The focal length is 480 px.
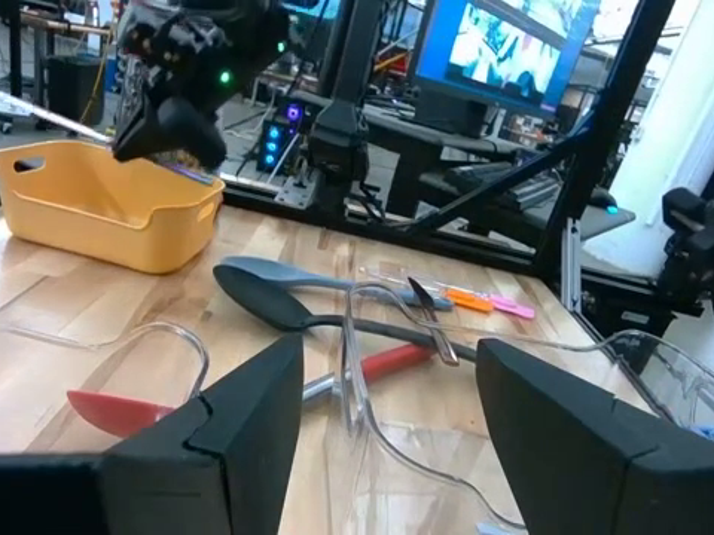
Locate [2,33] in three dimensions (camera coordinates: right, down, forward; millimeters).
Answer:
(-2598, -1716, 3455)

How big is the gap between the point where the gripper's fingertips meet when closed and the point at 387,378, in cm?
33.2

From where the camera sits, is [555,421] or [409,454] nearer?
[555,421]

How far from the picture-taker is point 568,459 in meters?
0.071

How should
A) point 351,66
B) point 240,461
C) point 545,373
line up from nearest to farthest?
point 240,461 → point 545,373 → point 351,66

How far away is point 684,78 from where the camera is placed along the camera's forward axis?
272.5 centimetres

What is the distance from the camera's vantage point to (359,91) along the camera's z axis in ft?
2.175

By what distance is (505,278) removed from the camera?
0.741 metres

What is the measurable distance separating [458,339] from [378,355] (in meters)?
0.137

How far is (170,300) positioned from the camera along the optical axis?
457mm

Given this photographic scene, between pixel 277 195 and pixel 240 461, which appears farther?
pixel 277 195

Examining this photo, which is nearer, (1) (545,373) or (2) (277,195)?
(1) (545,373)

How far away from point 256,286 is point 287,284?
0.183 ft

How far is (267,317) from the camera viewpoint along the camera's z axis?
0.448 meters

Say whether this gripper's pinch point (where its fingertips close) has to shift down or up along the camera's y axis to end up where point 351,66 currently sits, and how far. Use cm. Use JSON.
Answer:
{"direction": "up", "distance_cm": 29.5}

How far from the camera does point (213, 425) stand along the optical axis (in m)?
0.065

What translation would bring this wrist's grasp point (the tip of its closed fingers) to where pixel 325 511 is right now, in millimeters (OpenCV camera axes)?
(-27, 127, 176)

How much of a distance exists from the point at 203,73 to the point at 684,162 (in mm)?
3145

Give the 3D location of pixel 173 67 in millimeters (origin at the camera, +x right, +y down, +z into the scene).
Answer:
(-143, -156, 372)

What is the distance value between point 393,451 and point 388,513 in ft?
0.164

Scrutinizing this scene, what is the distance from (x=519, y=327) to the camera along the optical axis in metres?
0.585

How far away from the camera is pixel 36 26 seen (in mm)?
3487

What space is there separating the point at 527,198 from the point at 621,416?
88.1 centimetres

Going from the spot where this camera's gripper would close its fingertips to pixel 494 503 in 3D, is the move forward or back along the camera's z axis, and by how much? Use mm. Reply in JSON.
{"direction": "forward", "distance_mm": 211}

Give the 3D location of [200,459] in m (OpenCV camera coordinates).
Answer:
(-0.018, 0.022, 0.055)

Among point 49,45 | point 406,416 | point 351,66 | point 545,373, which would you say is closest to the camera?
point 545,373

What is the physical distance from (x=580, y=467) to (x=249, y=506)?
4.7 cm
